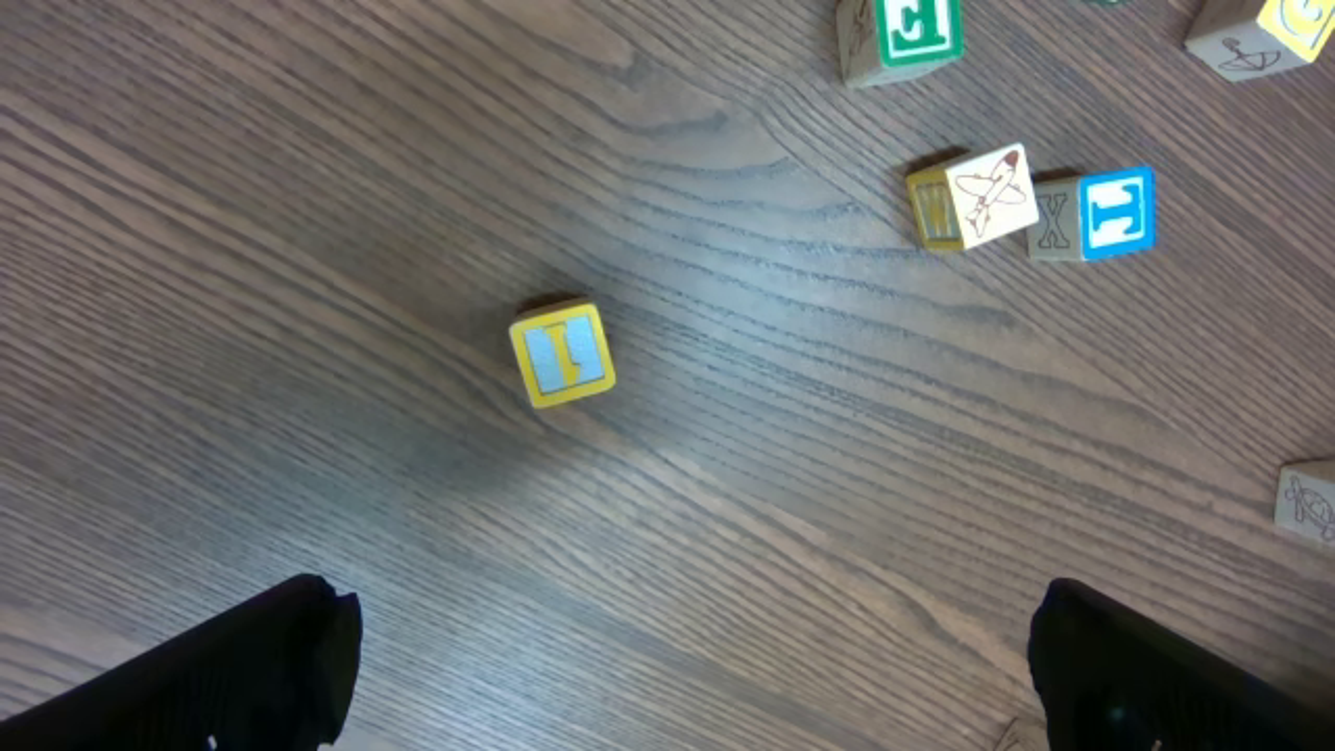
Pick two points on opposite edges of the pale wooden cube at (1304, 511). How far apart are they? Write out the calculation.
Actual size ≈ 3.3 cm
Edge pixels: (1304, 464), (1304, 537)
Size in pixels = 537 - 464 = 73 px
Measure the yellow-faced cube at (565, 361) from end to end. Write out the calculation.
Actual size ≈ 3.2 cm
Edge pixels: (550, 307), (576, 400)
Size in pixels = √((576 - 550)² + (400 - 307)²) = 97 px
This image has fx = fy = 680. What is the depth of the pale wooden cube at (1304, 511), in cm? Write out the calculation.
Distance = focal length · actual size / size in pixels = 680 · 3.3 / 73 = 30.7 cm
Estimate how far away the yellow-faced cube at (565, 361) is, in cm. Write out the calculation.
Distance = focal length · actual size / size in pixels = 680 · 3.2 / 97 = 22.4 cm
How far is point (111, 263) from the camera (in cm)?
22.7
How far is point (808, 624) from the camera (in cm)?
29.4
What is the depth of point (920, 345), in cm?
27.7
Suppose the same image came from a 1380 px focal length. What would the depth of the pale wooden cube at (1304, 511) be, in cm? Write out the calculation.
Distance = focal length · actual size / size in pixels = 1380 · 3.3 / 73 = 62.4 cm
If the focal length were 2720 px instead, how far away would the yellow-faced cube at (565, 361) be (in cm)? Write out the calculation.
Distance = focal length · actual size / size in pixels = 2720 · 3.2 / 97 = 89.7 cm
